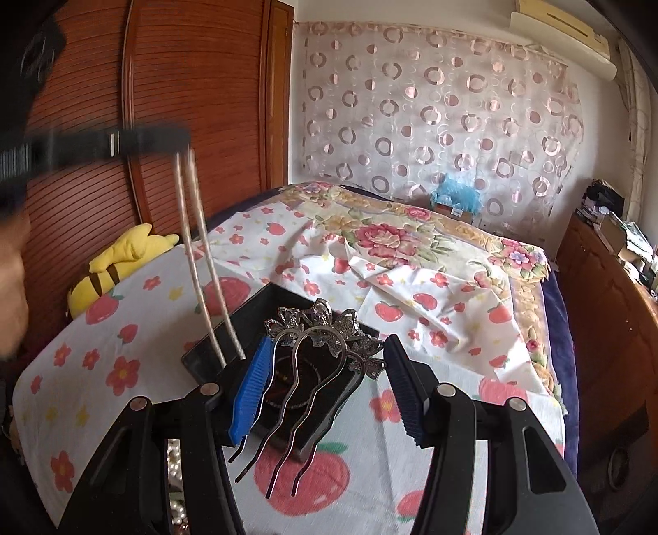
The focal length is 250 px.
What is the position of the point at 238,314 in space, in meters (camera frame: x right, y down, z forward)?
(-0.087, 0.036, 0.237)

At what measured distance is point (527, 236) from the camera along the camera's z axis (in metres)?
1.487

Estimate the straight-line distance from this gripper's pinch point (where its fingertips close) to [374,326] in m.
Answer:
0.528

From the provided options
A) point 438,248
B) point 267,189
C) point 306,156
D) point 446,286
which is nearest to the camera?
point 446,286

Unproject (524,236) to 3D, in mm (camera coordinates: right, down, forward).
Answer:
(1509, -316, 1500)

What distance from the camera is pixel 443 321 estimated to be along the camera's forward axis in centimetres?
65.7

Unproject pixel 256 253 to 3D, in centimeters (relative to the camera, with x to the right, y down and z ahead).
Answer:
(-24.2, -8.1, 83.4)

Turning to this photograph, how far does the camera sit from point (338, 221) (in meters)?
1.126

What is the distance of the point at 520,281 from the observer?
0.835m

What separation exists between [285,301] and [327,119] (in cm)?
204.2

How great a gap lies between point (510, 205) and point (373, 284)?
1497mm

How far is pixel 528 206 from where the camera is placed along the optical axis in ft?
4.525

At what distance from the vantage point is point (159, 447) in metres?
0.051

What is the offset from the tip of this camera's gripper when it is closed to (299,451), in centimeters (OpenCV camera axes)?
(-2.0, 7.7, 0.8)

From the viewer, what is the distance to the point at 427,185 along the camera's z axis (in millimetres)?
1767

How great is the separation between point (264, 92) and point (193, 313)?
1.195 meters

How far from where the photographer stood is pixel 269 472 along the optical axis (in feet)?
0.532

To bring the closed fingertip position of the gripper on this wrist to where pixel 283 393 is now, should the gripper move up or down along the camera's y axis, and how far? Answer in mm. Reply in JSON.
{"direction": "down", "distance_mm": 69}

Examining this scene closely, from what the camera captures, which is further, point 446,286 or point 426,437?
point 446,286

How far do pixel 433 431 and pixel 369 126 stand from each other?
206.2cm

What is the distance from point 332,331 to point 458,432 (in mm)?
73

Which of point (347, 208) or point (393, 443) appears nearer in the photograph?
point (393, 443)

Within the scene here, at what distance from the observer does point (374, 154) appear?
1813mm

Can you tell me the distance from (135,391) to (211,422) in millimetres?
238

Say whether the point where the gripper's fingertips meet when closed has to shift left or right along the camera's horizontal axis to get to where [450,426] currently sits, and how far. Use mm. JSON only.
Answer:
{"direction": "right", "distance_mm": 33}

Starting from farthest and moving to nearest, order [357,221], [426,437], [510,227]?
[510,227] > [357,221] > [426,437]

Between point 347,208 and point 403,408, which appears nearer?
point 403,408
